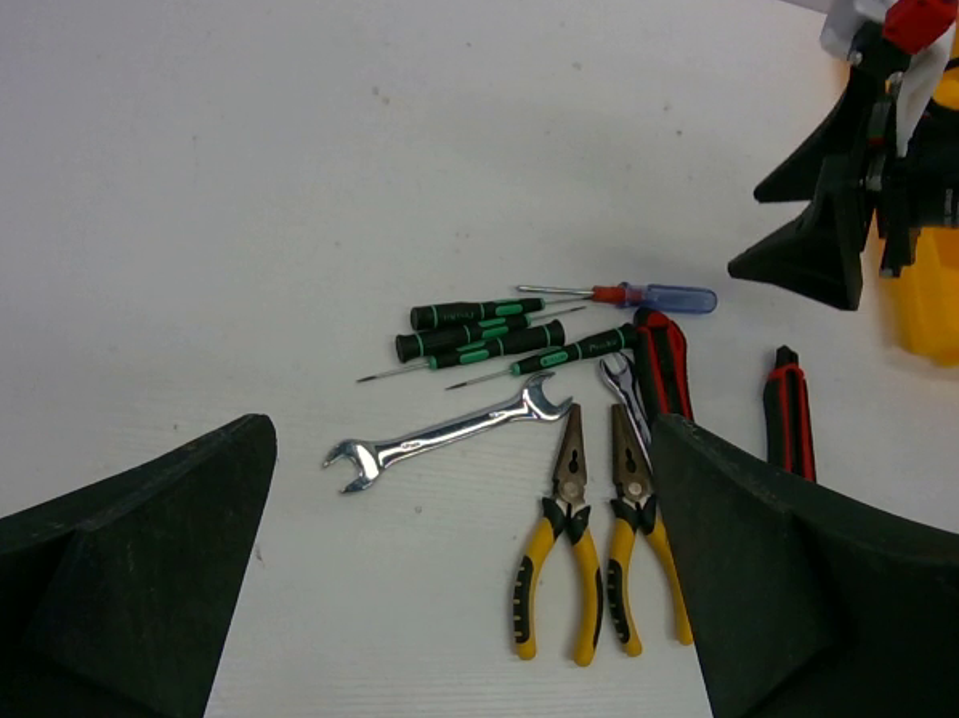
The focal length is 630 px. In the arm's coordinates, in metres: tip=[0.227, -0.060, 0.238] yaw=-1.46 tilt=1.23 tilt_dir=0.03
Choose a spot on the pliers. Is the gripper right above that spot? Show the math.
Pliers: at (565, 510)
Going straight down, the gripper lands at: (375, 518)
Gap right in the image ≈ 0.121 m
Gap up in the image ≈ 0.008 m
Image right, in the arm's axes = (cos(yaw), sin(yaw)) = (cos(-1.46), sin(-1.46)) = (0.111, -0.994)
Image up, in the arm's axes = (-sin(yaw), cos(yaw)) = (0.994, 0.111)
Move = gap right * image right + gap up * image up = 0.121 * (0.111, -0.994) + 0.008 * (0.994, 0.111) = (0.021, -0.119) m
Target = tip + move = (0.227, -0.060) + (0.021, -0.119) = (0.248, -0.179) m
Distance to move = sqrt(0.021^2 + (-0.119)^2) = 0.121 m
Lined up (within 0.02 m)? 0.121 >= 0.02, so no
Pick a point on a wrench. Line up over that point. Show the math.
Wrench: at (372, 457)
Going straight down, the gripper lands at: (375, 518)
Gap right in the image ≈ -0.004 m
Gap up in the image ≈ 0.037 m
Image right, in the arm's axes = (cos(yaw), sin(yaw)) = (cos(-1.46), sin(-1.46)) = (0.111, -0.994)
Image up, in the arm's axes = (-sin(yaw), cos(yaw)) = (0.994, 0.111)
Move = gap right * image right + gap up * image up = -0.004 * (0.111, -0.994) + 0.037 * (0.994, 0.111) = (0.036, 0.008) m
Target = tip + move = (0.227, -0.060) + (0.036, 0.008) = (0.263, -0.052) m
Distance to move = sqrt(0.036^2 + 0.008^2) = 0.037 m
Already lined up (within 0.02 m)? 0.037 >= 0.02, so no
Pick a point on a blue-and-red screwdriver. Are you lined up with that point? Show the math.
Blue-and-red screwdriver: at (682, 300)
Going straight down, the gripper lands at: (375, 518)
Gap right in the image ≈ 0.222 m
Gap up in the image ≈ 0.166 m
Image right, in the arm's axes = (cos(yaw), sin(yaw)) = (cos(-1.46), sin(-1.46)) = (0.111, -0.994)
Image up, in the arm's axes = (-sin(yaw), cos(yaw)) = (0.994, 0.111)
Move = gap right * image right + gap up * image up = 0.222 * (0.111, -0.994) + 0.166 * (0.994, 0.111) = (0.190, -0.202) m
Target = tip + move = (0.227, -0.060) + (0.190, -0.202) = (0.417, -0.262) m
Distance to move = sqrt(0.190^2 + (-0.202)^2) = 0.277 m
Lined up (within 0.02 m)? 0.277 >= 0.02, so no
